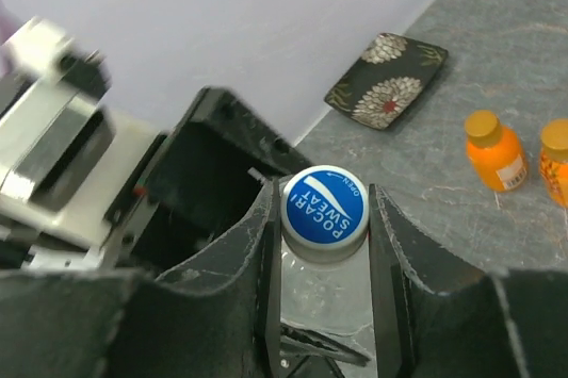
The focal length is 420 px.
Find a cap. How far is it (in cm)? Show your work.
Pixel: (324, 201)
Endpoints: (281, 214), (368, 214)
Size in the image = 368 - 281 = 87 px
Actual size ~ 2.4 cm
Depth = focal length * actual size / size in the image = 420 * 2.4 / 87 = 11.6 cm
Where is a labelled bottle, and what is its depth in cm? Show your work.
Pixel: (495, 151)
Endpoints: (471, 162), (518, 138)
Size in the image = sqrt((518 - 471)**2 + (162 - 138)**2) = 53 px
Actual size ~ 6.2 cm
Depth = focal length * actual size / size in the image = 420 * 6.2 / 53 = 49.1 cm
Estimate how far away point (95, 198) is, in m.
0.178
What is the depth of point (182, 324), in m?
0.032
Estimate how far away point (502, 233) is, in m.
0.518
